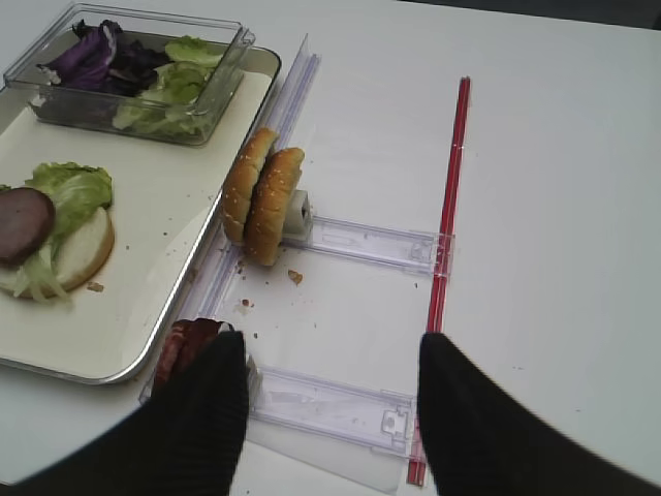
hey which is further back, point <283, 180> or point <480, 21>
point <480, 21>
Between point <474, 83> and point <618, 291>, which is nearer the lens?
point <618, 291>
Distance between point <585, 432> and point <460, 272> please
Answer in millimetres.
133
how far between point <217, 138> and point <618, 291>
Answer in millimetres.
362
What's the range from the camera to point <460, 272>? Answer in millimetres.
391
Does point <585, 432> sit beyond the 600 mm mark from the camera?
No
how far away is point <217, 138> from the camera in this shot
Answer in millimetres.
478
